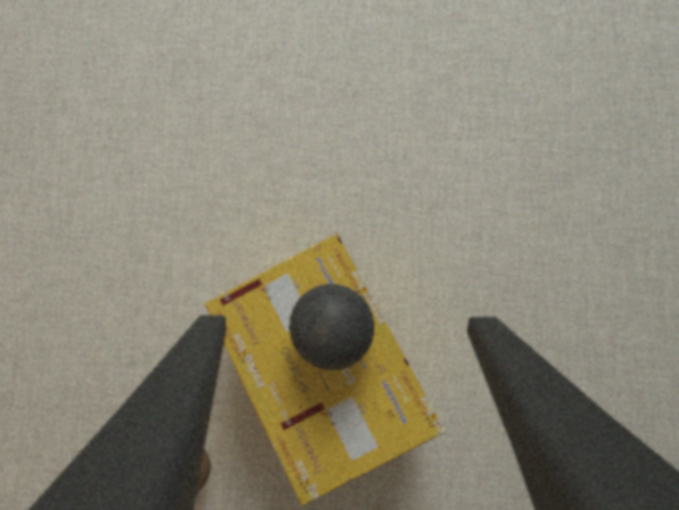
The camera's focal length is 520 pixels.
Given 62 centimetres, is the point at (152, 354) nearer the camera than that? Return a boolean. True
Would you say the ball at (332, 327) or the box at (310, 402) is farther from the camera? The box.
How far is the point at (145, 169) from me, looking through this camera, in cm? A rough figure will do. ~36 centimetres.
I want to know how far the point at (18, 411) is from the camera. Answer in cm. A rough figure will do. ~34 centimetres.
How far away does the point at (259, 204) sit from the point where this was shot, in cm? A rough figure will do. ~36 centimetres.
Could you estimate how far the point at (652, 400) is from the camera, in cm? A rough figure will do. ~35 centimetres.
